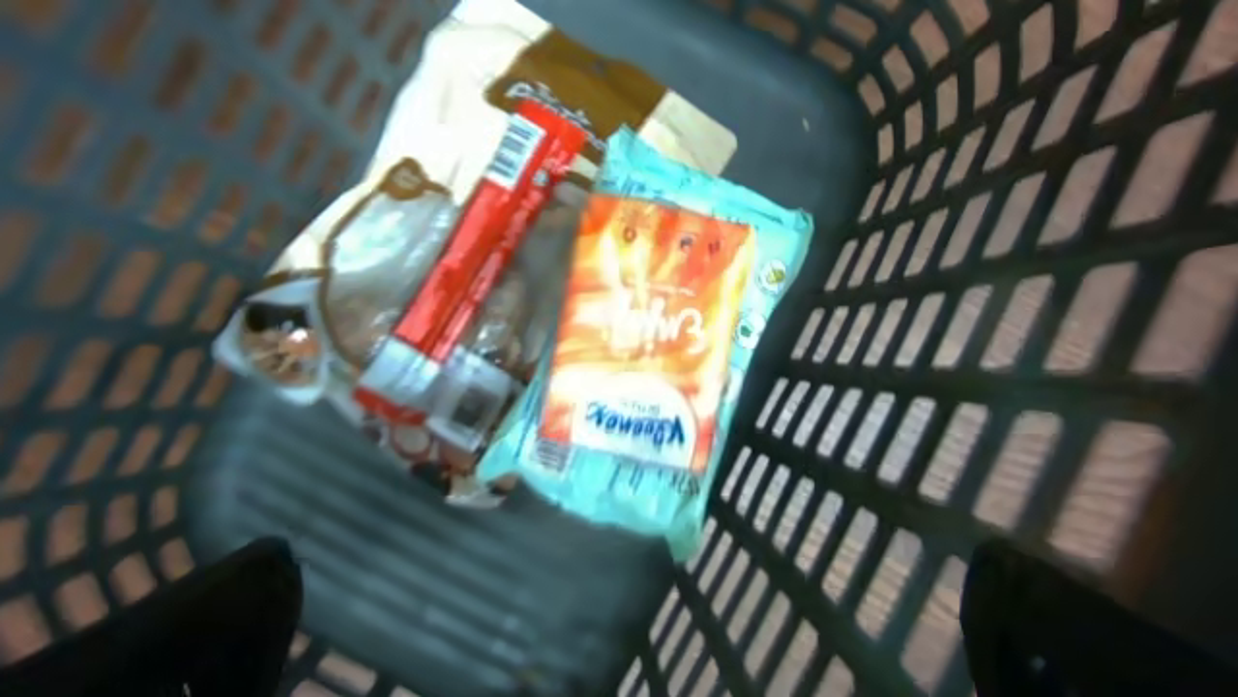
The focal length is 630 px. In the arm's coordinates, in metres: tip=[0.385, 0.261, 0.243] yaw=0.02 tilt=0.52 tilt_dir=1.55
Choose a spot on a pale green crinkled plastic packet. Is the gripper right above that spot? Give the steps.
Pale green crinkled plastic packet: at (621, 492)
Spot straight below the gripper: (609, 474)
Gap right in the picture ≈ 0.005 m
Gap up in the picture ≈ -0.007 m
Picture right, in the arm's axes = (cos(yaw), sin(yaw)) = (cos(0.02), sin(0.02)) = (1.000, 0.020)
Picture up, in the arm's axes = (-sin(yaw), cos(yaw)) = (-0.020, 1.000)
Move = gap right × picture right + gap up × picture up = 0.005 × (1.000, 0.020) + (-0.007) × (-0.020, 1.000) = (0.005, -0.007) m
Goal = tip + move = (0.385, 0.261) + (0.005, -0.007) = (0.390, 0.254) m
Distance to move = √(0.005² + (-0.007)²) = 0.009 m
Lined up (within 0.02 m)? 0.009 < 0.02, so yes
